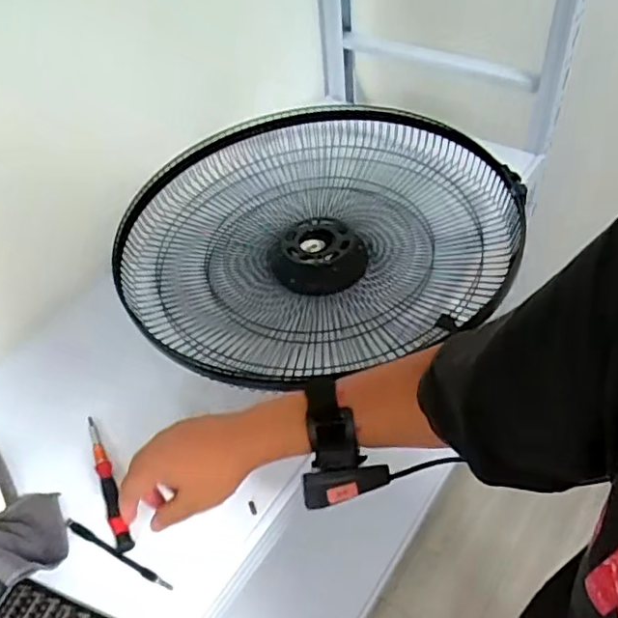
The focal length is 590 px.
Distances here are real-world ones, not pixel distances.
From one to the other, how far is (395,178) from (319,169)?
128 millimetres

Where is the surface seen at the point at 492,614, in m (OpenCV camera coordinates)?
(0.420, 0.697, 1.344)

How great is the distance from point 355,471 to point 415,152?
0.555m

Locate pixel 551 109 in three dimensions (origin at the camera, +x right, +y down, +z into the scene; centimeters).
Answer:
(36.4, -29.9, 88.6)

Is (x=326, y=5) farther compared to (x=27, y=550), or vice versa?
(x=326, y=5)

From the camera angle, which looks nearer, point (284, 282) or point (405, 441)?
point (405, 441)

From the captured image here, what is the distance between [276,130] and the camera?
918 millimetres

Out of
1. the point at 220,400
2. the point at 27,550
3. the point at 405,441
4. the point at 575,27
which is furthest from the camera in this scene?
the point at 575,27

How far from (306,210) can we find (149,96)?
52.9cm

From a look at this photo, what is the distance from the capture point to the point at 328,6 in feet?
3.027

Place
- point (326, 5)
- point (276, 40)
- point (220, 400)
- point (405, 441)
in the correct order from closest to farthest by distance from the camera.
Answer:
1. point (405, 441)
2. point (220, 400)
3. point (326, 5)
4. point (276, 40)

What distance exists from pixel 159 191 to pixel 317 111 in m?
0.271

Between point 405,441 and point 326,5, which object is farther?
point 326,5

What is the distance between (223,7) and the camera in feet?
3.088

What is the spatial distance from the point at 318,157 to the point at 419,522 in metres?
0.868

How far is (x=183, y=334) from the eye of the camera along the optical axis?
696mm

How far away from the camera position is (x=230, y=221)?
83.8 cm

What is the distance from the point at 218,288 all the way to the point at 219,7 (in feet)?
1.582

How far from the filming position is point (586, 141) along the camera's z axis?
97.2cm

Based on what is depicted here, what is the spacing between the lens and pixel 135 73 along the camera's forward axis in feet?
3.653

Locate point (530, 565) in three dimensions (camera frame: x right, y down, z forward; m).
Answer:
(0.507, 0.586, 1.346)

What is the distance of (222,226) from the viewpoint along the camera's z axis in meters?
0.836

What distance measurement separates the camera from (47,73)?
1.069 meters
